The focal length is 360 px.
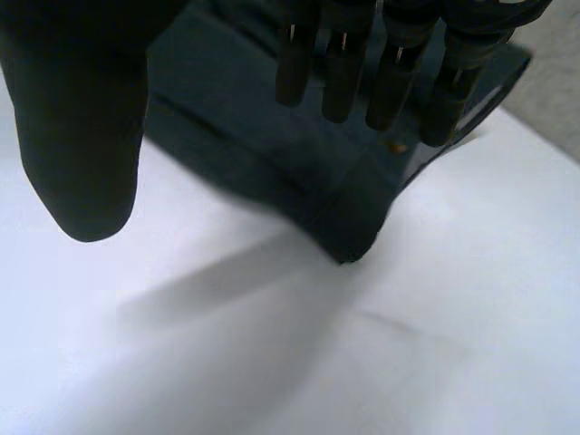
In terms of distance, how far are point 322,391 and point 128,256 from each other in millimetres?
126

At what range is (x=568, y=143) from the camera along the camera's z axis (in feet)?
1.76

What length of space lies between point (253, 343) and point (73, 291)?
3.76 inches

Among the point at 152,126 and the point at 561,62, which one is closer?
the point at 152,126

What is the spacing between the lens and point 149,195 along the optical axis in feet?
0.72

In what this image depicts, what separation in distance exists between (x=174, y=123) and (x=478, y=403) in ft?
0.85

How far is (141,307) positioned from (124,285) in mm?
15

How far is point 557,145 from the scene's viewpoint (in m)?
0.55

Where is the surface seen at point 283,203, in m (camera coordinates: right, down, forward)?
(-0.002, -0.007, 0.239)

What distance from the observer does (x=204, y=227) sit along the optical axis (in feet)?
0.71

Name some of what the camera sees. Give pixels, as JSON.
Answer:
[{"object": "navy cloth", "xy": [263, 155]}]

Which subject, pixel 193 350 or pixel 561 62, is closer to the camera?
pixel 193 350

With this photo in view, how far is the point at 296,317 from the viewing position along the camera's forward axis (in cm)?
20.1

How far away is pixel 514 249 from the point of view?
11.96 inches

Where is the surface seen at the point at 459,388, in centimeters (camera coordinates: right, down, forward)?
(9.9, 10.0, 20.3)

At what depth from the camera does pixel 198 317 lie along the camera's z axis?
0.617 feet

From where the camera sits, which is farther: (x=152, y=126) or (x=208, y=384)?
(x=152, y=126)

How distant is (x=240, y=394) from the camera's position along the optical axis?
17.2 centimetres
